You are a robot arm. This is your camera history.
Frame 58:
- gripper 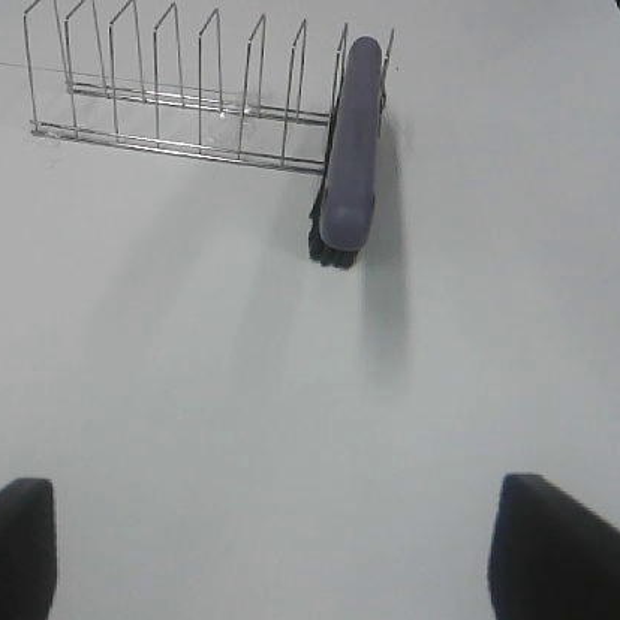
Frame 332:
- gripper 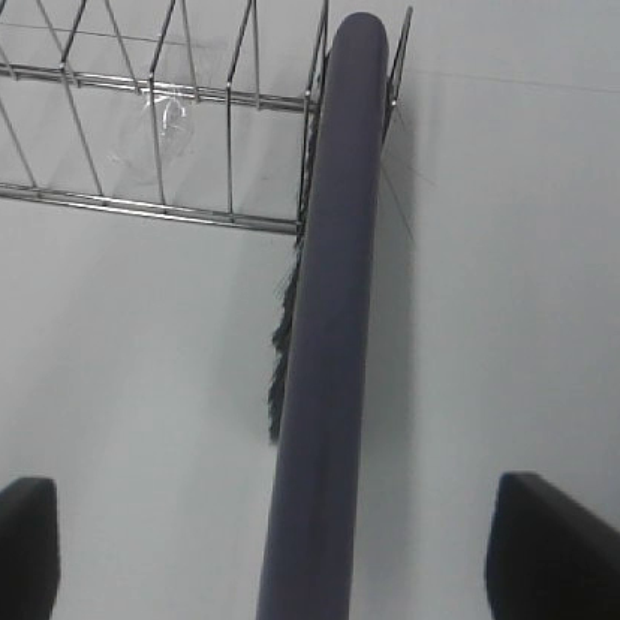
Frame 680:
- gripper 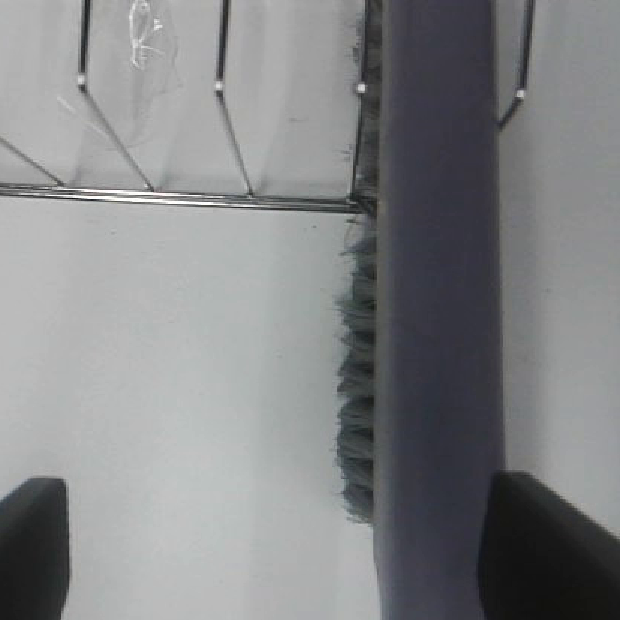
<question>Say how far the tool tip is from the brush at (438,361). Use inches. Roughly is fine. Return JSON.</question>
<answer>{"answer_in": 4}</answer>
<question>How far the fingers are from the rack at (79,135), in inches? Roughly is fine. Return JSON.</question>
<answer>{"answer_in": 10}</answer>
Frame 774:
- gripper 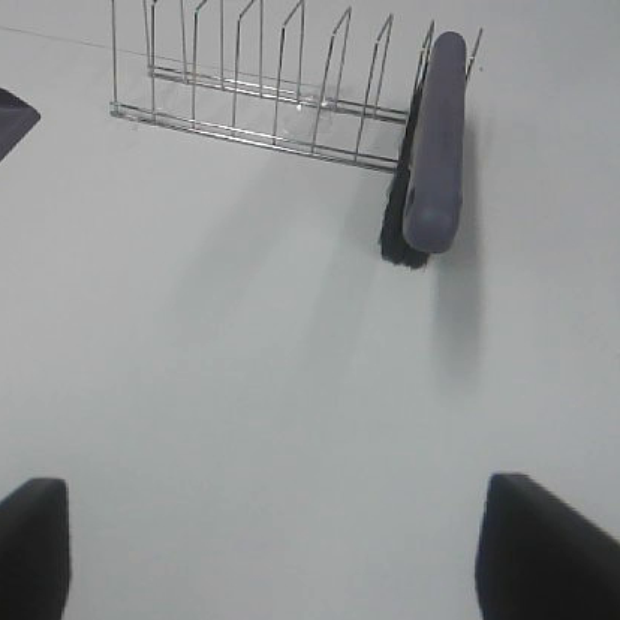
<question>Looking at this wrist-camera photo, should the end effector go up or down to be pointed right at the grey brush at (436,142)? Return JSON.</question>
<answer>{"answer": "up"}</answer>
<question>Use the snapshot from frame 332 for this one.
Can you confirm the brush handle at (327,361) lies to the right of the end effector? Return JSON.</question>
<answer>{"answer": true}</answer>
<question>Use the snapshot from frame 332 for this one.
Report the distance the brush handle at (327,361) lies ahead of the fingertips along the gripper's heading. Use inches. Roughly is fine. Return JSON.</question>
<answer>{"answer_in": 6}</answer>
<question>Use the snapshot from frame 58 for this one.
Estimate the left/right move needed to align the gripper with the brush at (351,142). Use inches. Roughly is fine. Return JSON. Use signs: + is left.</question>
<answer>{"left_in": -2}</answer>
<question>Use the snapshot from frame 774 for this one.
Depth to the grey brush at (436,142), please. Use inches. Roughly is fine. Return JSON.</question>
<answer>{"answer_in": 18}</answer>
